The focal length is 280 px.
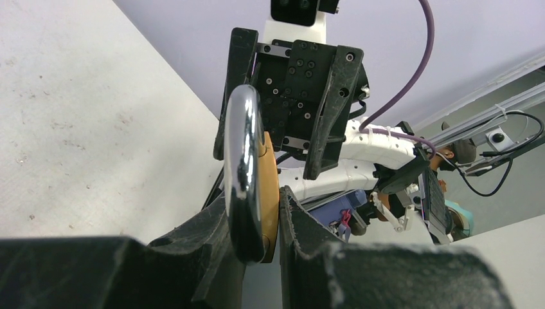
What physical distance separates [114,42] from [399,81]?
0.714 m

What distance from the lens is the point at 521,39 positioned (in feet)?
2.277

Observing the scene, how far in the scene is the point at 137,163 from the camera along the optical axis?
0.485 meters

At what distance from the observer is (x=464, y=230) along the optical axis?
101.35 inches

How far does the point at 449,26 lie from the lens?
2.247 ft

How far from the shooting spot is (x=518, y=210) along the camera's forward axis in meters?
2.384

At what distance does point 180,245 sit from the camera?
70 mm

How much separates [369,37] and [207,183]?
54.4cm

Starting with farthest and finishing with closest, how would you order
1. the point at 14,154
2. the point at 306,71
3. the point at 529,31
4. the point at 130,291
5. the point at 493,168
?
the point at 529,31 → the point at 493,168 → the point at 14,154 → the point at 306,71 → the point at 130,291

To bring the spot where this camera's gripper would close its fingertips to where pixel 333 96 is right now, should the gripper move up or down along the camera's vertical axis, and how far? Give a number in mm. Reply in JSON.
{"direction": "up", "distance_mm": 65}

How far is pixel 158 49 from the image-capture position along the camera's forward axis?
74.1cm

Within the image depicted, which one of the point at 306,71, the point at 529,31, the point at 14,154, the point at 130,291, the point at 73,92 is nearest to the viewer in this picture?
the point at 130,291

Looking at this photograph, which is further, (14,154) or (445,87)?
(445,87)

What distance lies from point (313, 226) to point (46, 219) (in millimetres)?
387

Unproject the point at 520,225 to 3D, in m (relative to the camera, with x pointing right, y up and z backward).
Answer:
(1.984, -0.536, -2.180)

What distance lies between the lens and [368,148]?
43.8 cm

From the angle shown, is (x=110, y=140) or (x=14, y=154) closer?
(x=14, y=154)

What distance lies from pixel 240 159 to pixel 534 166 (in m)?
3.561

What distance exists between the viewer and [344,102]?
21.8 centimetres

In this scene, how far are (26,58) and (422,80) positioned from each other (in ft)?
2.836

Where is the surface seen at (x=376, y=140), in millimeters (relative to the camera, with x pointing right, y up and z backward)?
(167, 28, -441)

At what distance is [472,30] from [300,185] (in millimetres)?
605

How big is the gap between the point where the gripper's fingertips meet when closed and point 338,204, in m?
0.796

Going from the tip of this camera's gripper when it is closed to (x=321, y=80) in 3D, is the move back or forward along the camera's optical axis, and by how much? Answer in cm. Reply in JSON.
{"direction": "forward", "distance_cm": 8.6}

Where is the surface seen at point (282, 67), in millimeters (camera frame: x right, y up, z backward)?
(10, 78, -242)

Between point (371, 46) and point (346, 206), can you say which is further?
point (346, 206)

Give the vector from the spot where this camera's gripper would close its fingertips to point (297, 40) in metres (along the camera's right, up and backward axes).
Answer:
(0.027, 0.113, -0.080)
